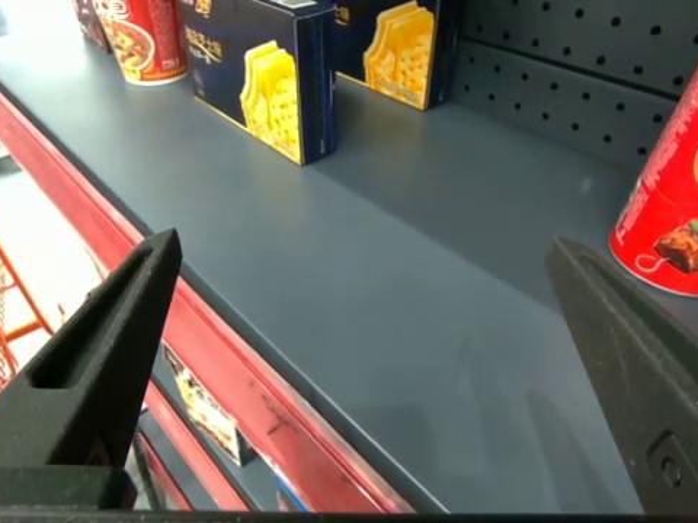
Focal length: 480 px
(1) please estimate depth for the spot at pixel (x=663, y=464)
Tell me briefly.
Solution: 8.3 centimetres.
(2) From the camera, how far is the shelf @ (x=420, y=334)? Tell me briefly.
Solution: 26.1 centimetres or so.
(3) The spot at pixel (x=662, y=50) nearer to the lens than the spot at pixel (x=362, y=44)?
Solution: yep
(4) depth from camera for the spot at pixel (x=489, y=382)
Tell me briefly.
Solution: It's 24.1 centimetres away.
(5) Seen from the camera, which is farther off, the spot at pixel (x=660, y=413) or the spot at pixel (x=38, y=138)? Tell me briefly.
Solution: The farther one is the spot at pixel (x=38, y=138).
